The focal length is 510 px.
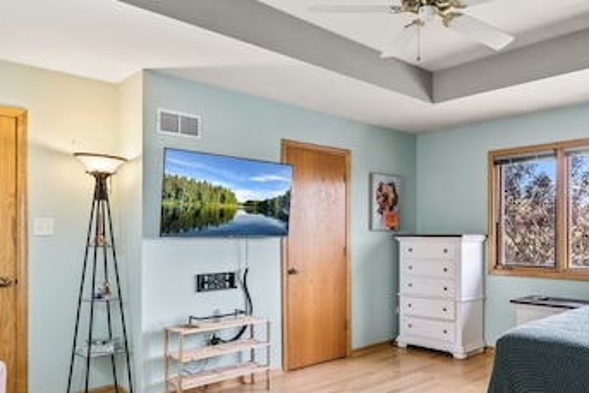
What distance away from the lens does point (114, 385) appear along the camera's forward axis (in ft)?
13.5

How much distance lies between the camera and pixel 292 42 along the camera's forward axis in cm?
343

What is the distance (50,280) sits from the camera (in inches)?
155

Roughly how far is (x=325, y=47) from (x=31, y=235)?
2.40 meters

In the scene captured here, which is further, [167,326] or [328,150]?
[328,150]

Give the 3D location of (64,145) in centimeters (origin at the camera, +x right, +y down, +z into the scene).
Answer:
(-160, -36, 404)

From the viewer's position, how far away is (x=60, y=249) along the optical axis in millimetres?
3987

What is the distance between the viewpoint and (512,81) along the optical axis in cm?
376

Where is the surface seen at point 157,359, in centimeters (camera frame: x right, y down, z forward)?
(-95, 118, 388)

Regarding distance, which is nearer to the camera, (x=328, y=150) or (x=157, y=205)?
(x=157, y=205)

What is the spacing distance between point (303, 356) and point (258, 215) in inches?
56.6

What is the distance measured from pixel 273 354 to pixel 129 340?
1164 millimetres

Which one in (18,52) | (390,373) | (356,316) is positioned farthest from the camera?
(356,316)

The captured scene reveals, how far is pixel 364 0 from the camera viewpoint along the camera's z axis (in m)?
3.09

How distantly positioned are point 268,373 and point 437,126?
3.00 m

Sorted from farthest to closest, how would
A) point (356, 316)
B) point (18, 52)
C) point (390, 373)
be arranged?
1. point (356, 316)
2. point (390, 373)
3. point (18, 52)

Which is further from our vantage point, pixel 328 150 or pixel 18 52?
pixel 328 150

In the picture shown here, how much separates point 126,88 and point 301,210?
1.72m

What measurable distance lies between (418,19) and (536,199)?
2.74m

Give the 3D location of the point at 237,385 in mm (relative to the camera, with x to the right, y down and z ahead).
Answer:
(-428, 1526, 4208)

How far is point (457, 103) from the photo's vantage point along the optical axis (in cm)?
435

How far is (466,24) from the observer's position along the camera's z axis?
8.56ft

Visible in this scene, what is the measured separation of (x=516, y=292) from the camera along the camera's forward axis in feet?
15.2
